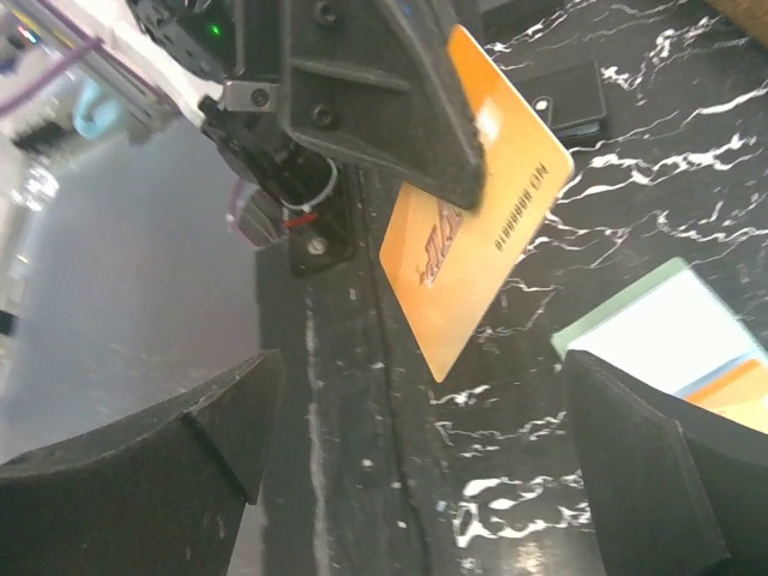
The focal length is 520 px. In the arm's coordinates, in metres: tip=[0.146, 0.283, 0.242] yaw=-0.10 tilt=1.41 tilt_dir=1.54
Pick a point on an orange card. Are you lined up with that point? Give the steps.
Orange card: at (475, 261)
Spot straight below the gripper: (428, 365)
Gap right in the picture ≈ 0.024 m
Gap up in the picture ≈ 0.014 m
Picture right, in the arm's axes = (cos(yaw), sin(yaw)) = (cos(-0.10), sin(-0.10)) = (0.995, -0.100)
Picture up, in the arm's axes = (-sin(yaw), cos(yaw)) = (0.100, 0.995)
Move = gap right × picture right + gap up × picture up = 0.024 × (0.995, -0.100) + 0.014 × (0.100, 0.995) = (0.025, 0.012) m
Target = tip + move = (0.146, 0.283) + (0.025, 0.012) = (0.171, 0.295) m
Distance to move = √(0.025² + 0.012²) = 0.028 m
Lined up (within 0.02 m)? 0.028 ≥ 0.02, so no
